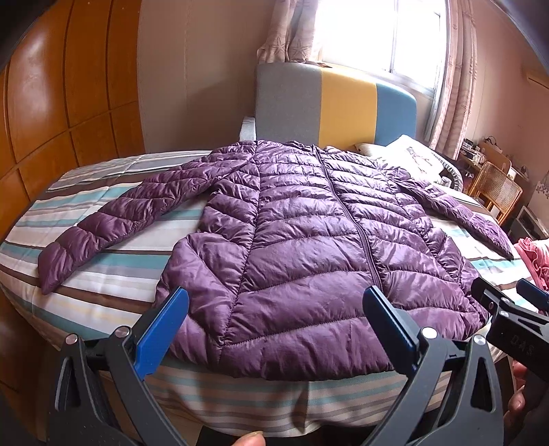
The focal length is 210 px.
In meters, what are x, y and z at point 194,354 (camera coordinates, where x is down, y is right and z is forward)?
(0.105, -0.066, 0.145)

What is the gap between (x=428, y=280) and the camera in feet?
0.661

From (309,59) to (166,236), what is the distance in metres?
1.363

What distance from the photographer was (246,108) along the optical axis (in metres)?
1.277

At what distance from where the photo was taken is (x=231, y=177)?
1.225 ft

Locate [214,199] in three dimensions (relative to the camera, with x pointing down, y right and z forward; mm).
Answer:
(-46, -90, 317)

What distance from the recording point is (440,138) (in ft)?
4.057

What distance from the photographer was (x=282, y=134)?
43.56 inches

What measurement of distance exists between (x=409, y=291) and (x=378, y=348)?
0.279 ft

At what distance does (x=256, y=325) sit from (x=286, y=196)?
0.714 ft

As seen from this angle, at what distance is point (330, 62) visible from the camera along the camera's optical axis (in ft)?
3.651

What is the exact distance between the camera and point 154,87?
1105 millimetres

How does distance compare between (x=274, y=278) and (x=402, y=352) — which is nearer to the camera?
(x=402, y=352)

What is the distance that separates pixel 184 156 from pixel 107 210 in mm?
279

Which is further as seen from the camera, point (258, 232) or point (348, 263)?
point (258, 232)

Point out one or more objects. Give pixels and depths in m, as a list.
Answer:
- bed (113, 274): 0.215 m
- zip (347, 213): 0.324 m
- headboard (347, 106): 1.044 m

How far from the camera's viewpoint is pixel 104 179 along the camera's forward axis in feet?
1.393

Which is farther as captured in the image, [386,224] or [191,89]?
[191,89]
